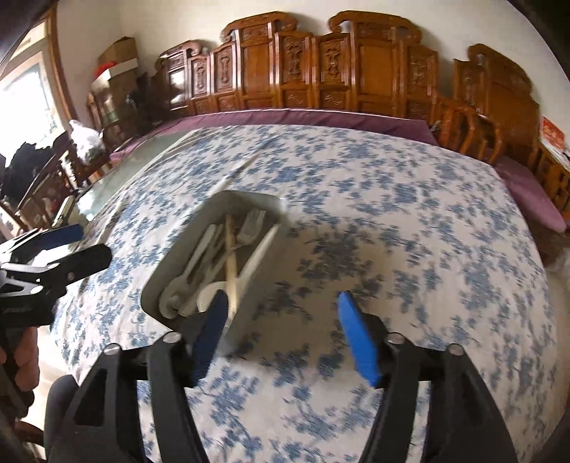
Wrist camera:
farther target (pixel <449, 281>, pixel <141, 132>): pixel <141, 132>
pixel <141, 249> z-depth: 0.33 meters
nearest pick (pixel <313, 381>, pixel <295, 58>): pixel <313, 381>
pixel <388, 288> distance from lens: 0.24 meters
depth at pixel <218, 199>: 0.31 meters
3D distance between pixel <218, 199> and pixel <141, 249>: 0.17 meters
